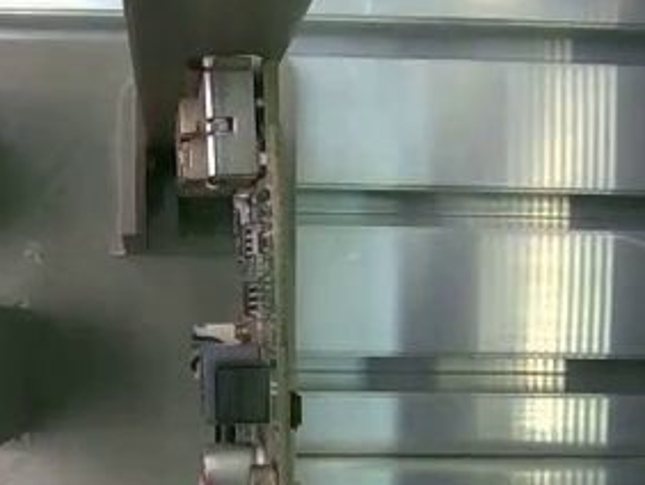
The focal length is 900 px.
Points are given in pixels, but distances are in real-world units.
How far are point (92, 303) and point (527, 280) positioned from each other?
0.103m

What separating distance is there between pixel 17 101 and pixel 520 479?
0.148 m

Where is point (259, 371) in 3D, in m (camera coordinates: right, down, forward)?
(-0.009, 0.018, 0.125)

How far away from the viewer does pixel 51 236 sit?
201mm

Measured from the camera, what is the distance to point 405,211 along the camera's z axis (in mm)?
222

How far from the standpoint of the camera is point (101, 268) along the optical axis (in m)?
0.203

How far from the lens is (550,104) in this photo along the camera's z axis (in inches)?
9.08

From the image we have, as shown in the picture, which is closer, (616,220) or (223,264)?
(223,264)

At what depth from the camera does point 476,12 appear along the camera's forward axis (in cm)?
23.0

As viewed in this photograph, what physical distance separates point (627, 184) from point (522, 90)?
0.111ft

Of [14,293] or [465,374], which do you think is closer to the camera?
[14,293]

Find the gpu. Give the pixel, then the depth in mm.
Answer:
(252, 380), 125 mm

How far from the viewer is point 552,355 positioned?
8.84 inches

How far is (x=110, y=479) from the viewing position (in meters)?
0.199

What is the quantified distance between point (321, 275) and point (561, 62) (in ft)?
0.250

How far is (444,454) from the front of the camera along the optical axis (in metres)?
0.218

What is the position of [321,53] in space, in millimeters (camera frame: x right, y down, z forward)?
(-1, -44, 223)
